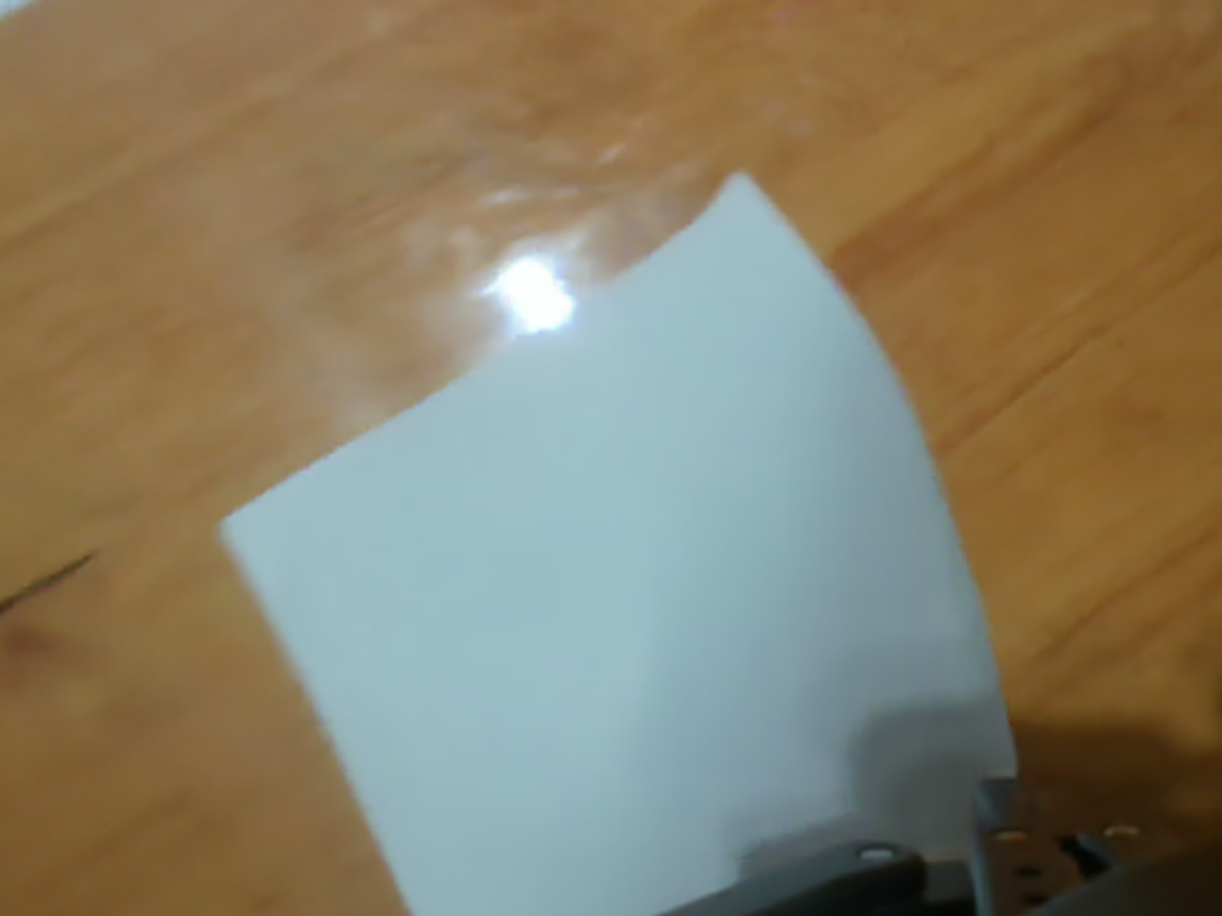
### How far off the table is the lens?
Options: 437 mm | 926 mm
437 mm

